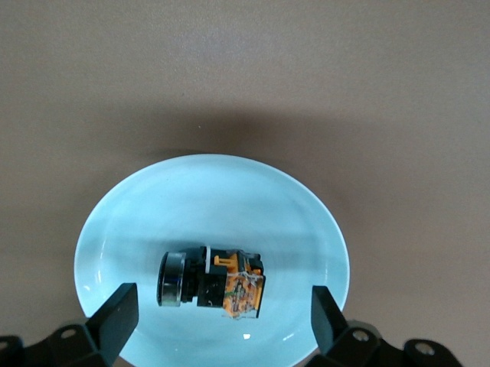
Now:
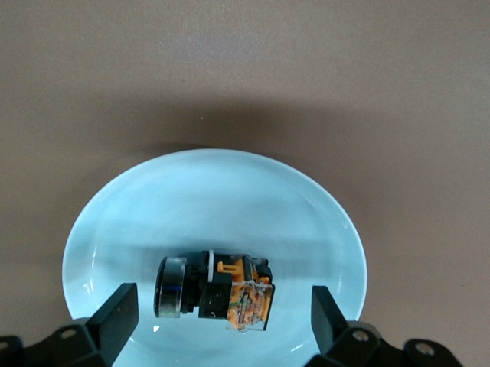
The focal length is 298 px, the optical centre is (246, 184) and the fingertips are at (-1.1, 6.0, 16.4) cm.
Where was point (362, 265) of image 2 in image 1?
[345, 258]
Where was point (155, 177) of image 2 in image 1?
[157, 179]
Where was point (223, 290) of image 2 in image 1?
[218, 280]
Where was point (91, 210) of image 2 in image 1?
[100, 210]
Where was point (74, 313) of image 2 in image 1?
[84, 304]
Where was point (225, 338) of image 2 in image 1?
[221, 326]
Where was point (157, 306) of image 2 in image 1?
[160, 295]
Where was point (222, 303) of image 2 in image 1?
[218, 292]
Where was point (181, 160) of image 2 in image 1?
[180, 165]
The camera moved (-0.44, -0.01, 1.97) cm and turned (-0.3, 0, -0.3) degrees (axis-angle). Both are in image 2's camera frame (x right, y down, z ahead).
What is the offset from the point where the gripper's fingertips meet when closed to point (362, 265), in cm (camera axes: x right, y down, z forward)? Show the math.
In image 1: (345, 258)
Lens distortion: small
With the camera's turn undone = (345, 258) rotated by (0.3, 0, 0.3) degrees = (344, 257)
Parallax in x = 344 - 362 = -18 px
Pixels from centre = 344 - 246 = 98 px
Depth = (focal length * move right - pixels from centre * move ahead) / parallax = (298 * (-0.44) - 98 * 1.97) / (-18) = (-131.12 - 193.06) / (-18) = -324.18 / (-18) = 18.0 cm
Right of the camera = (x - centre x) * depth / focal length = (362 - 246) * 18.0 / 298 = 7.0 cm
Down from the camera = (y - centre y) * depth / focal length = (265 - 184) * 18.0 / 298 = 4.9 cm
From the fingertips = (right, down, depth) - fingertips = (7.0, 4.9, 18.0) - (-1.1, 6.0, 16.4) = (8.1, -1.1, 1.6) cm
Is that point where the fingertips would close? no
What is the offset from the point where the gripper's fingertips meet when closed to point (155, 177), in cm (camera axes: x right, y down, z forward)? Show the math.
In image 1: (157, 179)
Lens distortion: small
With the camera's turn undone = (157, 179) rotated by (0.3, 0, 0.3) degrees = (157, 177)
Parallax in x = 157 - 155 = 2 px, too small to triangulate
Depth by eye: about 16.7 cm
Right of the camera = (x - centre x) * depth / focal length = (155 - 246) * 16.7 / 298 = -5.1 cm
Down from the camera = (y - centre y) * depth / focal length = (177 - 184) * 16.7 / 298 = -0.4 cm
From the fingertips = (right, down, depth) - fingertips = (-5.1, -0.4, 16.7) - (-1.1, 6.0, 16.4) = (-4.0, -6.4, 0.3) cm
Is that point where the fingertips would close? no
